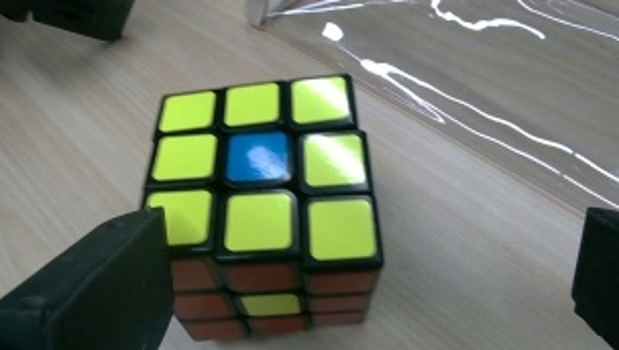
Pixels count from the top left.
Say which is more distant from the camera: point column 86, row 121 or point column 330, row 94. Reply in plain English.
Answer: Point column 86, row 121 is deeper.
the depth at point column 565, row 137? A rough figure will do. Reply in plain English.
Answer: I'd say 172 mm.
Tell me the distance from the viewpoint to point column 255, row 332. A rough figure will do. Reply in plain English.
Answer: Looks like 139 mm.
